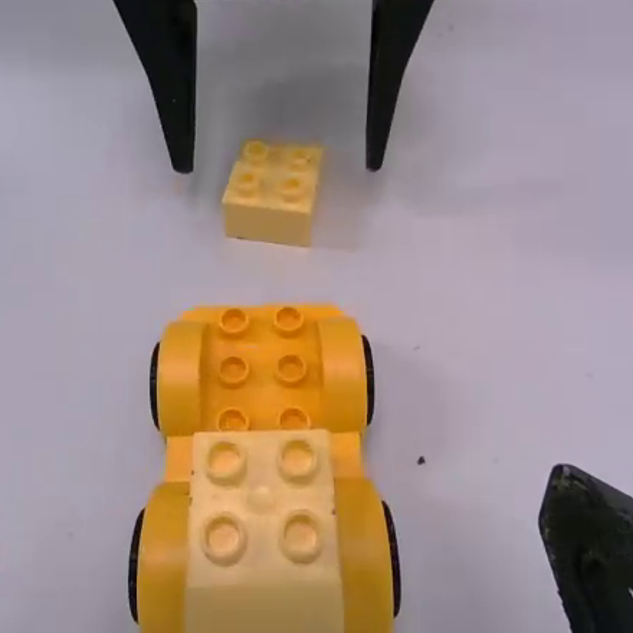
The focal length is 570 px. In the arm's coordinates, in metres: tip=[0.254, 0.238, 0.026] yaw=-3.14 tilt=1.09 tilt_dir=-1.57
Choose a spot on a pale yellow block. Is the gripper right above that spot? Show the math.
Pale yellow block: at (263, 518)
Spot straight below the gripper: (270, 538)
Error right in the image: about -0.001 m
Error up in the image: about 0.004 m
Image right, in the arm's axes = (cos(yaw), sin(yaw)) = (cos(-3.14), sin(-3.14)) = (-1.000, -0.002)
Image up, in the arm's axes = (-sin(yaw), cos(yaw)) = (0.002, -1.000)
Move = error right * image right + error up * image up = -0.001 * (-1.000, -0.002) + 0.004 * (0.002, -1.000) = (0.001, -0.004) m
New position = tip + move = (0.254, 0.238) + (0.001, -0.004) = (0.255, 0.234) m
Length of the move = sqrt(0.001^2 + (-0.004)^2) = 0.004 m
Lined up (within 0.02 m)? 0.004 < 0.02, so yes
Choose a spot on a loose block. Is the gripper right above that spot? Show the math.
Loose block: at (274, 194)
Spot straight below the gripper: (270, 538)
Error right in the image: about 0.002 m
Error up in the image: about 0.118 m
Image right, in the arm's axes = (cos(yaw), sin(yaw)) = (cos(-3.14), sin(-3.14)) = (-1.000, -0.002)
Image up, in the arm's axes = (-sin(yaw), cos(yaw)) = (0.002, -1.000)
Move = error right * image right + error up * image up = 0.002 * (-1.000, -0.002) + 0.118 * (0.002, -1.000) = (-0.002, -0.118) m
New position = tip + move = (0.254, 0.238) + (-0.002, -0.118) = (0.252, 0.120) m
Length of the move = sqrt((-0.002)^2 + (-0.118)^2) = 0.118 m
Lined up (within 0.02 m)? 0.118 >= 0.02, so no
